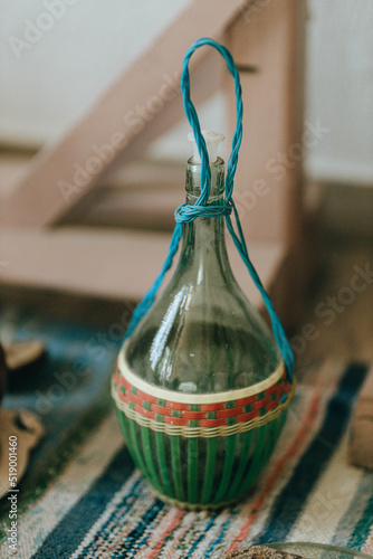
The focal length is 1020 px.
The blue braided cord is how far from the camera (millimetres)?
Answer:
780 millimeters.
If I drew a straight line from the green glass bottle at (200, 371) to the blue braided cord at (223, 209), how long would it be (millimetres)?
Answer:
127 millimeters.
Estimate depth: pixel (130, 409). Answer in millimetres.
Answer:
813 millimeters.
